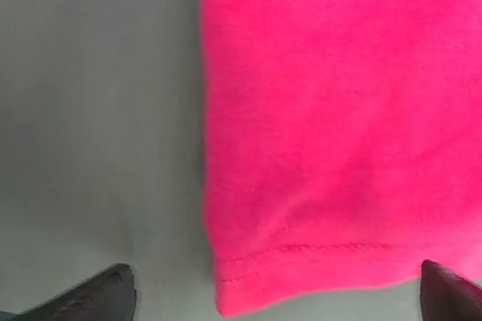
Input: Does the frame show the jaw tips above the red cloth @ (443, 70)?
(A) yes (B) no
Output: B
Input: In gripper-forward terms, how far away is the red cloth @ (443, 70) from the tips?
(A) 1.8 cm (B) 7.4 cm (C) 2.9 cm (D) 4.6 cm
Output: D
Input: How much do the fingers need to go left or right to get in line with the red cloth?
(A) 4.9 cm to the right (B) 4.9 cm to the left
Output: A
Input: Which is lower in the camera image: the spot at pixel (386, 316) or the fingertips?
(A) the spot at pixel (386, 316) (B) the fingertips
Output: A
